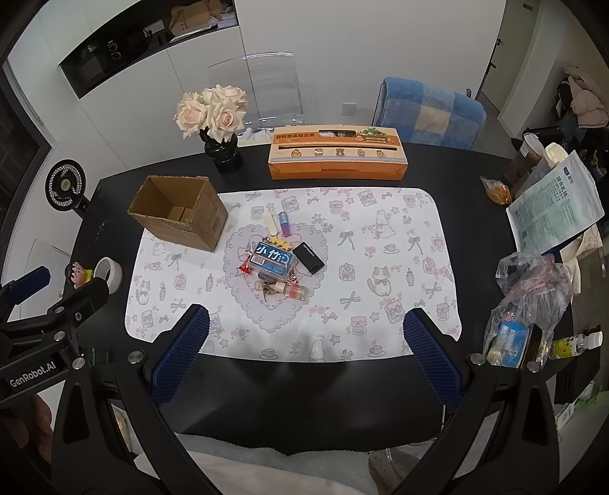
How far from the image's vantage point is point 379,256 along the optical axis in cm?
48.5

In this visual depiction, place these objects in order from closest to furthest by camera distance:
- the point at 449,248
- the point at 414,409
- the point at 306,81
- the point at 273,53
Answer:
1. the point at 414,409
2. the point at 449,248
3. the point at 273,53
4. the point at 306,81

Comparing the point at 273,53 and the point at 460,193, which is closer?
the point at 460,193

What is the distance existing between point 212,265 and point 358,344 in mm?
353

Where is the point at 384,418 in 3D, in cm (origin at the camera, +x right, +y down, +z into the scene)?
(15.3, 34.4, 34.0)

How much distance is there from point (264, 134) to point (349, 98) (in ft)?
1.931

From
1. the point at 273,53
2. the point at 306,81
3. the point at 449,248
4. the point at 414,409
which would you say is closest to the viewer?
the point at 414,409

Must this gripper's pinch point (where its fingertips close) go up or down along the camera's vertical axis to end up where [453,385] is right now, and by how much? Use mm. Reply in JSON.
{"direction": "down", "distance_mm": 17}

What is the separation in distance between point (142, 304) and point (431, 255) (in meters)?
0.700

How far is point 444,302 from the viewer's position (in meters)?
0.428

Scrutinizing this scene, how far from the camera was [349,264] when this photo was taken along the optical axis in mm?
481

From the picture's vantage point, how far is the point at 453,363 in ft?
0.220

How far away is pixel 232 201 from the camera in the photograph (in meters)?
0.569

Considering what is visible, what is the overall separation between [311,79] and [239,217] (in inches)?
40.54

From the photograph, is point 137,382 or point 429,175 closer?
point 137,382

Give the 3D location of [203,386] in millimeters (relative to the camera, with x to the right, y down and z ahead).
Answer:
(-212, 302, 384)

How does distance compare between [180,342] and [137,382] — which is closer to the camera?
[137,382]

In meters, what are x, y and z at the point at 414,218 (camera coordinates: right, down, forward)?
(0.261, -0.053, 0.518)

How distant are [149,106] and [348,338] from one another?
1656 mm

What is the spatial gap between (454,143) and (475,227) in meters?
0.438

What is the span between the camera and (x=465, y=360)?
0.067 m

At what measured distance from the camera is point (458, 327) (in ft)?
1.314

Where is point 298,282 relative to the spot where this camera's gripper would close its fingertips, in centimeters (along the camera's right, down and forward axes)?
(-1.5, 4.7, 34.2)

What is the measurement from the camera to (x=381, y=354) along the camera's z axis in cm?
39.8

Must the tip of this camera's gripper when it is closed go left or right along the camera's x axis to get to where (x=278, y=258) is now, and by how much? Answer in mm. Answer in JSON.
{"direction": "left", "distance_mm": 54}

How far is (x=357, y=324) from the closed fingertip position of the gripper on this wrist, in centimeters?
34.0

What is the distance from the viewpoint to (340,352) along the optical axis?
40.8 centimetres
